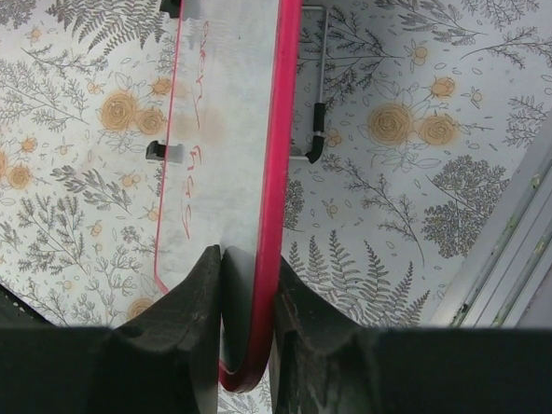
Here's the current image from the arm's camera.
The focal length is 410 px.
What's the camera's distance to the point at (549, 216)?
Around 38.0 centimetres.
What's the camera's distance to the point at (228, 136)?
Around 14.4 centimetres.
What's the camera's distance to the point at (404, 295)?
Around 36.1 centimetres.
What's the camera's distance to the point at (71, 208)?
Around 42.5 centimetres.
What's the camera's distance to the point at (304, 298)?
Around 9.6 centimetres.
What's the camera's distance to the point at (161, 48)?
Around 42.3 centimetres.
